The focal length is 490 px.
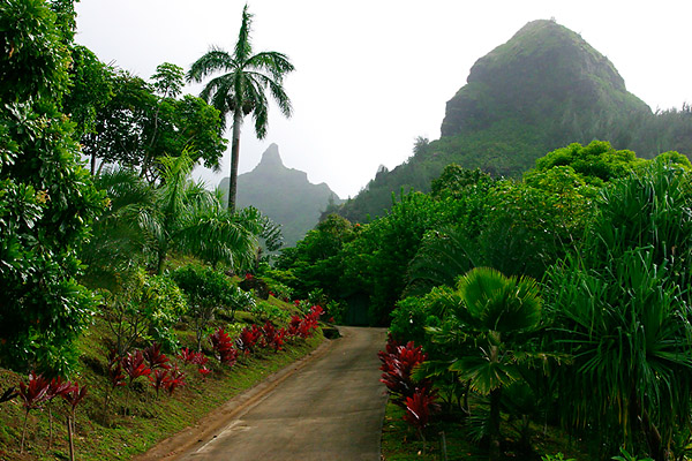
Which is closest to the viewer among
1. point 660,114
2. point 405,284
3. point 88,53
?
point 88,53

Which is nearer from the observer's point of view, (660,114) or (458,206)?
(458,206)

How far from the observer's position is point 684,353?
5.23m

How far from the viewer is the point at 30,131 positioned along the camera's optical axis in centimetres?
429

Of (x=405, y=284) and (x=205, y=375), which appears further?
(x=405, y=284)

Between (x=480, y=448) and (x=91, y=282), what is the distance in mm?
6670

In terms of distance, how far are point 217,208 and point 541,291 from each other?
978cm

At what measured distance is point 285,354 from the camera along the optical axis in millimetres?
16984

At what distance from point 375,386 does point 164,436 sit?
18.8 feet

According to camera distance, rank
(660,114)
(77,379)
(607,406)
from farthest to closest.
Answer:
1. (660,114)
2. (77,379)
3. (607,406)

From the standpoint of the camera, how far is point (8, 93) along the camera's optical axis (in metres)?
4.25

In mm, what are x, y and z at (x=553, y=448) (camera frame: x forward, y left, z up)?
(7762, -3311, -3496)

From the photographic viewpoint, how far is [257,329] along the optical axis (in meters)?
16.2

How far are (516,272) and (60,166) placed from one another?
9.62 metres

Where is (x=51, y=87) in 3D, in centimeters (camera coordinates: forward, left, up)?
(459, 278, 136)

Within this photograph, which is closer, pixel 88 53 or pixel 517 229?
pixel 88 53

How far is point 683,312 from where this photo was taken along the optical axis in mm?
5305

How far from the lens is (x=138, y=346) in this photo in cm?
1089

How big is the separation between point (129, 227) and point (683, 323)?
370 inches

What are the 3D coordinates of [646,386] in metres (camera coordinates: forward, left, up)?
(5.21, -3.23, -1.68)

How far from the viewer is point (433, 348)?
931 centimetres

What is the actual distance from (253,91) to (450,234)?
14.2 metres

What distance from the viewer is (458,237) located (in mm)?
12734
